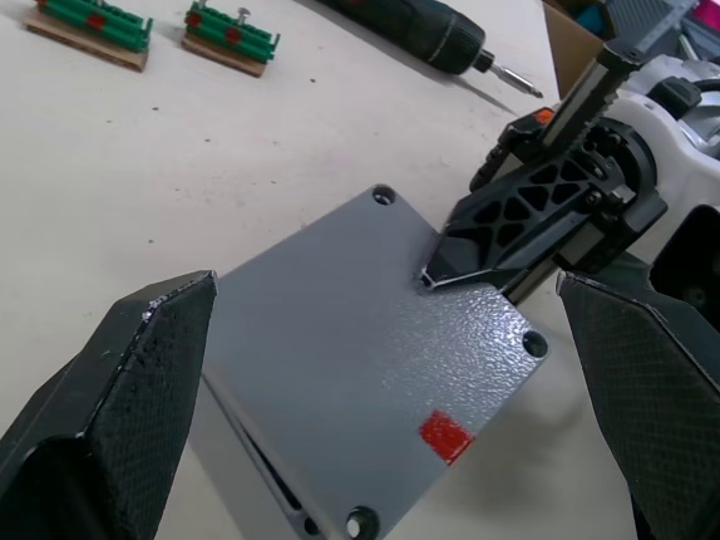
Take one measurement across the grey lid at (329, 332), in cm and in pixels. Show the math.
True span ~ 7.3 cm
Opposite edges: (254, 258), (456, 457)
Span in pixels = sqrt((456 - 254)**2 + (457 - 258)**2) = 284 px
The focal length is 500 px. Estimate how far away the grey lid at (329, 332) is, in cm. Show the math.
Distance = focal length * true span / span in pixels = 500 * 7.3 / 284 = 12.9 cm
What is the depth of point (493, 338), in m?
0.138
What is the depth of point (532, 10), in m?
0.512
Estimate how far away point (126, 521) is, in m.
0.061
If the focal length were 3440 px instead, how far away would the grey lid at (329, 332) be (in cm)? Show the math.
Distance = focal length * true span / span in pixels = 3440 * 7.3 / 284 = 88.4 cm
